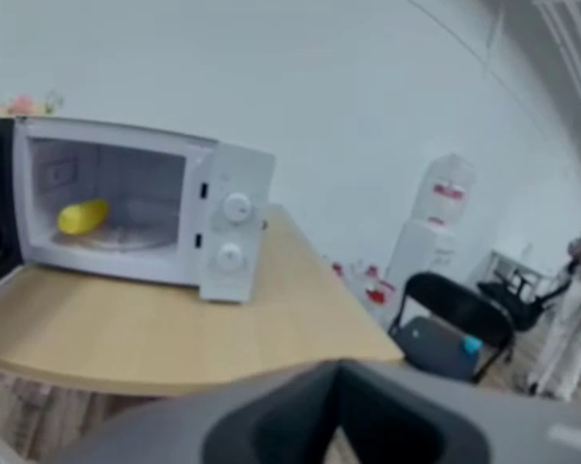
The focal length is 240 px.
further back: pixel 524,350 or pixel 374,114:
Pixel 524,350.
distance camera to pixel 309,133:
114.8 cm.
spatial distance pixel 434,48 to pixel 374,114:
67.1 cm.
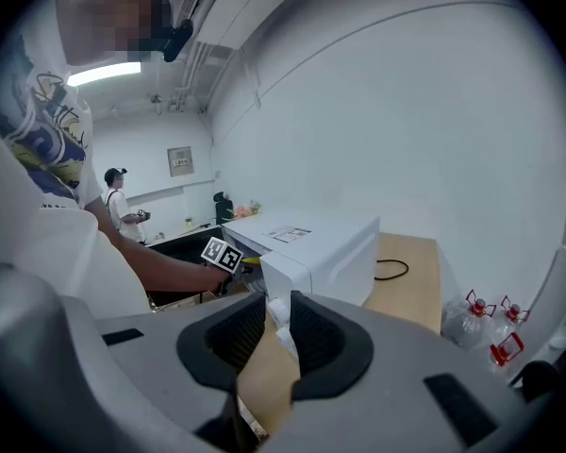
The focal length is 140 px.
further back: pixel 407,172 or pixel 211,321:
Pixel 407,172.
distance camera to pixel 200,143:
251.0 cm.
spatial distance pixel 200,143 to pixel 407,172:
343.2 cm.
